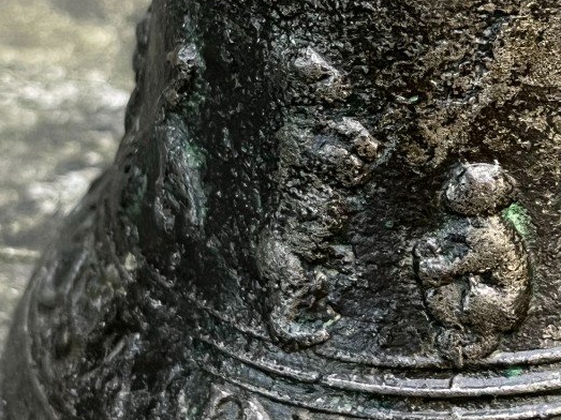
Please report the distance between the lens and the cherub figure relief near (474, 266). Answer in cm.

21.1 cm

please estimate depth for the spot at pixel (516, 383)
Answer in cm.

21.4 cm

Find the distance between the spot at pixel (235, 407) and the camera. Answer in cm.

21.8 cm

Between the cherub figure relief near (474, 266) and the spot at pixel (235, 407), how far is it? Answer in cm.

2.5 cm

